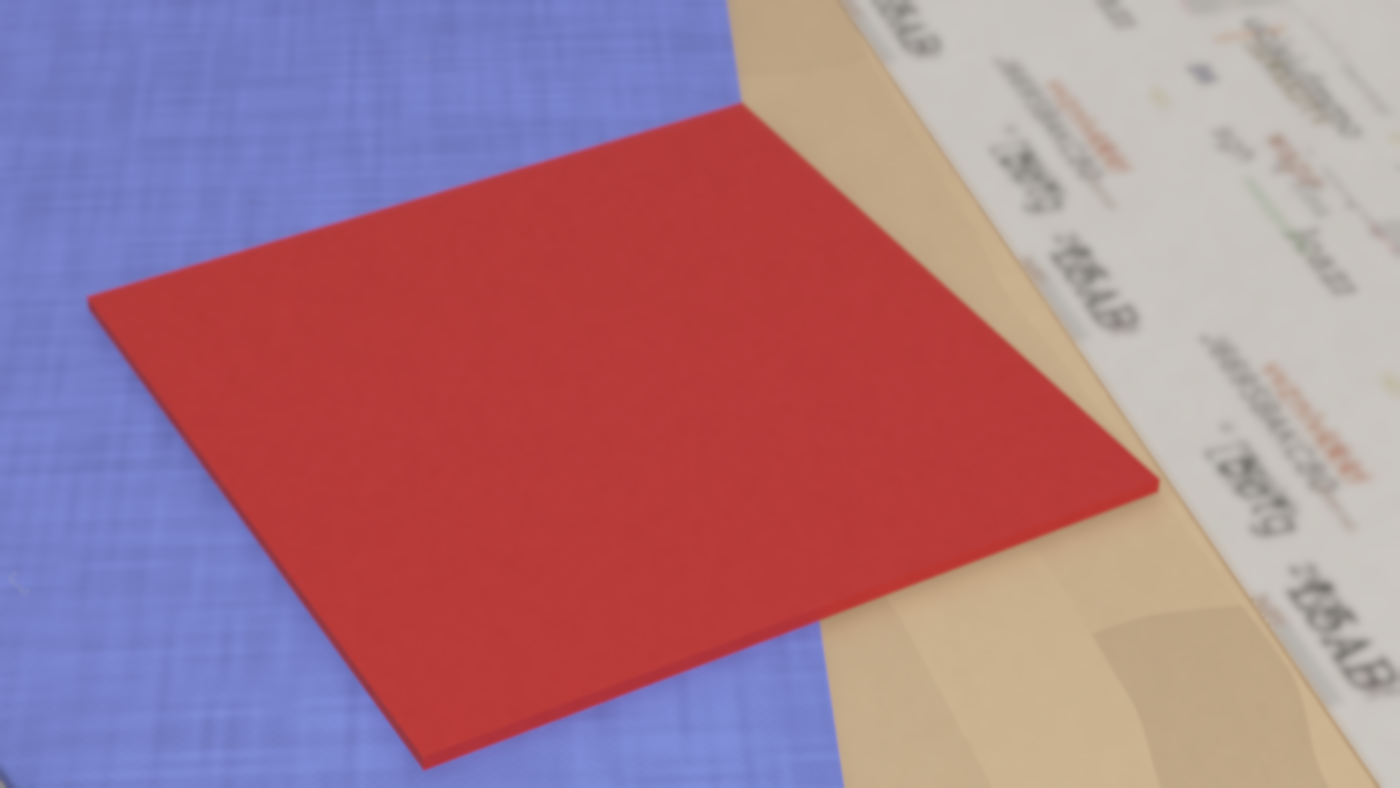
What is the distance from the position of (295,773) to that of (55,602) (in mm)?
43

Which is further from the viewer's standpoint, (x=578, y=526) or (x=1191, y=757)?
(x=578, y=526)

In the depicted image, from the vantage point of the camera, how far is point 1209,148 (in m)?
1.808

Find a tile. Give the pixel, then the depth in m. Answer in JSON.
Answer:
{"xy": [603, 423], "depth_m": 0.402}

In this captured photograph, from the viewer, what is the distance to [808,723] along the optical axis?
0.361 metres

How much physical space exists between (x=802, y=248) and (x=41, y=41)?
0.128 meters

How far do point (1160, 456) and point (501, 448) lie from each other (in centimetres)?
120.7

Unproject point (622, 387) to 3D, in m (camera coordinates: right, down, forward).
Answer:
(-0.010, -0.001, 0.409)

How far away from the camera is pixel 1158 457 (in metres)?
1.577

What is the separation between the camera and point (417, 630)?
14.57 inches

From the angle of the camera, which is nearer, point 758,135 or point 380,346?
point 380,346

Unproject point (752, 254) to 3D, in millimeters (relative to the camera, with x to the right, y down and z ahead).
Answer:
(7, -19, 433)

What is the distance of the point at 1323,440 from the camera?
158.9 cm

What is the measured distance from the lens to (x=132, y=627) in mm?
373

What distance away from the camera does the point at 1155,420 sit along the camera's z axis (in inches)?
63.03

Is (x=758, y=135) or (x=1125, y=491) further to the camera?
(x=758, y=135)

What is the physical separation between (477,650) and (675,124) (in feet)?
0.387

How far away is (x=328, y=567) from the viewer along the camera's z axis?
379 mm
